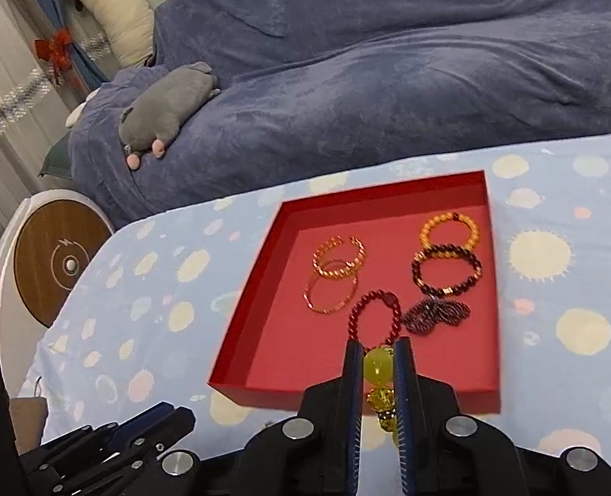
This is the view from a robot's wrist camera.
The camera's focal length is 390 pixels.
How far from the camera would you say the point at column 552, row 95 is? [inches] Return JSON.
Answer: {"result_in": 28}
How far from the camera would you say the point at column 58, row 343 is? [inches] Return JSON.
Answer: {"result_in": 24}
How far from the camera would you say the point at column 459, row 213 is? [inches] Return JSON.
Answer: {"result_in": 16}
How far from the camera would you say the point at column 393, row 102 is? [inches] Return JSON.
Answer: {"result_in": 34}
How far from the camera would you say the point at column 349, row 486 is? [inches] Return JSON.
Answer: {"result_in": 3}
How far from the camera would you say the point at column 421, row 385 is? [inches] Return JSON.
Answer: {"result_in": 4}
